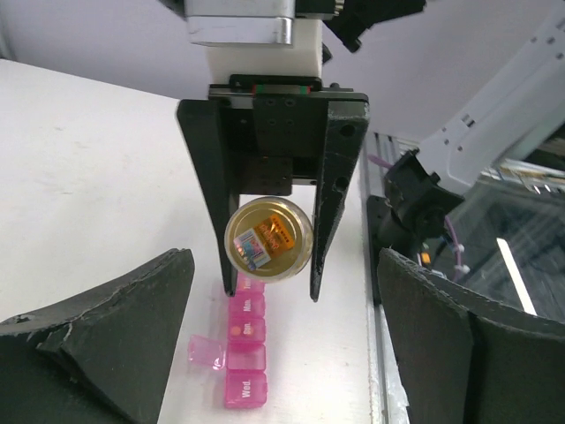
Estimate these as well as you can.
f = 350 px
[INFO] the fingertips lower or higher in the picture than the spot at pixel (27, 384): higher
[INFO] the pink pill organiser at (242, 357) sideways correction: 4.1 cm left
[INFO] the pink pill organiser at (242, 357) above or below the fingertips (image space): below
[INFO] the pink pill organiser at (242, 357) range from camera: 34.0 cm
